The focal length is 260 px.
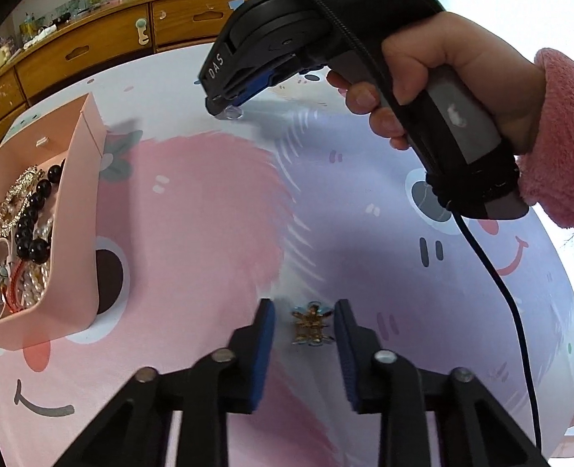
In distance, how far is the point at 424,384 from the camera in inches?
2.51

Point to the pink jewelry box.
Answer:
(74, 226)

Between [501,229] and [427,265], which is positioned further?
[501,229]

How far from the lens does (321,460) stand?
0.092 m

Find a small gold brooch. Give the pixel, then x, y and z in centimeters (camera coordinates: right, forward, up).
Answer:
(311, 328), at (1.2, 12.6, -4.8)

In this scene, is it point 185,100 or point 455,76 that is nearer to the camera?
point 455,76

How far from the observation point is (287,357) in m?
0.119

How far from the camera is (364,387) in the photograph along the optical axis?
66 mm

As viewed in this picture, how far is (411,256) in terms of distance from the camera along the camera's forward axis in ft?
0.514

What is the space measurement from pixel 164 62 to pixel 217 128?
0.195m

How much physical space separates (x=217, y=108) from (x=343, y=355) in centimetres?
19.3

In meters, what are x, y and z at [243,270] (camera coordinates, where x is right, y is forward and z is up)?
(-0.024, 0.140, -0.020)

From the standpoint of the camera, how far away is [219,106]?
18.3 centimetres

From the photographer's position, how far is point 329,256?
15.0 cm

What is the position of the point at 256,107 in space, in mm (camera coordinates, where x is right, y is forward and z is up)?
(-29, 217, 115)

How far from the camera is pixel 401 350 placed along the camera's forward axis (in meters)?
0.125

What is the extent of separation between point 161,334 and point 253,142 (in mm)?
149

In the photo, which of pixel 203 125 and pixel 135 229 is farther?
pixel 203 125

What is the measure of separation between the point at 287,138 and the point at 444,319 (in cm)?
17.6
